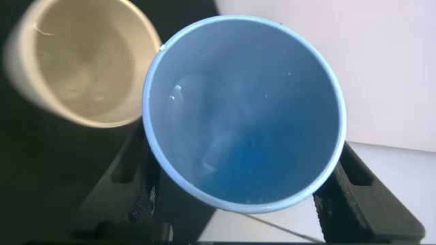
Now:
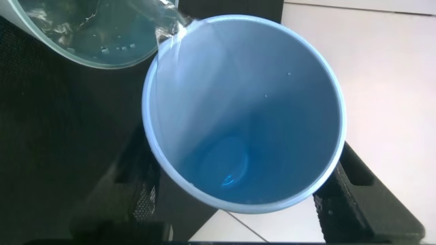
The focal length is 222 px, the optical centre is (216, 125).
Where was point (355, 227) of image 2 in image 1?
on the gripper
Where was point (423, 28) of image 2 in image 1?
out of view
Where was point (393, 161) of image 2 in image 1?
[414, 64]
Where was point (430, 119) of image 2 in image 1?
out of view
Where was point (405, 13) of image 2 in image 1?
out of view
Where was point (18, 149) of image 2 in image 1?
out of view
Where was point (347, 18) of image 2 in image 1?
out of view
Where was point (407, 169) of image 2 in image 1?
out of view
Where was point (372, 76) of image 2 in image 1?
out of view
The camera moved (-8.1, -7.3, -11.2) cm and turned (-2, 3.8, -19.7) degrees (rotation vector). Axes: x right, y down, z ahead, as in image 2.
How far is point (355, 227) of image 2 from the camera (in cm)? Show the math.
Match in image 1: it moves with the camera, so can't triangulate
Depth ≈ 7.0 cm
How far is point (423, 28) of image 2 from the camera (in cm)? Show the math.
Match in image 1: out of view, so can't triangulate
Depth ≈ 32.5 cm
